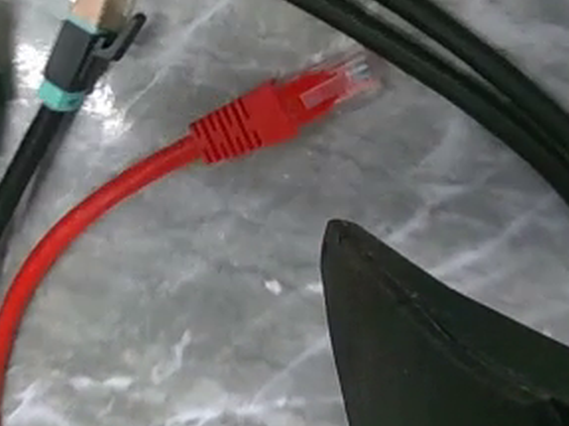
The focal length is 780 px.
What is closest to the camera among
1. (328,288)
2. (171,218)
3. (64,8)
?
(328,288)

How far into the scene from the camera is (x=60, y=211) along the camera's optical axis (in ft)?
0.657

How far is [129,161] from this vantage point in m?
0.193

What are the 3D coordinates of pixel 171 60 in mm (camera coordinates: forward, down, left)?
(181, -36, 27)

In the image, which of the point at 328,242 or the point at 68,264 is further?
the point at 68,264

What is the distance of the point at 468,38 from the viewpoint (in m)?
0.166

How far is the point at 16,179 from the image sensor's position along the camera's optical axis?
186 millimetres

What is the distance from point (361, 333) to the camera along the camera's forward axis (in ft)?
0.399

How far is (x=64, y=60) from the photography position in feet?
0.558

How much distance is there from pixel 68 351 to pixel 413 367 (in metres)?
0.145

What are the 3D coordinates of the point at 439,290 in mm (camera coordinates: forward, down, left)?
(112, 10, -21)

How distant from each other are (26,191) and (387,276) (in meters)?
0.117

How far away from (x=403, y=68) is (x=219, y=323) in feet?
0.274

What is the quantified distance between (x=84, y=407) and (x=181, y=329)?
1.65 inches

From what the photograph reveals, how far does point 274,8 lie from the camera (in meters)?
0.174

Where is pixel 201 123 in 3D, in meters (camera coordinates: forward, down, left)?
(0.180, -0.021, 0.019)

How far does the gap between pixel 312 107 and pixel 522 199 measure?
5.4cm

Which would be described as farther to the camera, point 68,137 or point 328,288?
point 68,137

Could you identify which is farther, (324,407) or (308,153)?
(324,407)

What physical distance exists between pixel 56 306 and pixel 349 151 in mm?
92

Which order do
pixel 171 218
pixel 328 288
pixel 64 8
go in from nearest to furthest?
1. pixel 328 288
2. pixel 64 8
3. pixel 171 218

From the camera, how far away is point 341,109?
183 millimetres

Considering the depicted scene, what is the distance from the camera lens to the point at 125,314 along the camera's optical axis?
0.212m
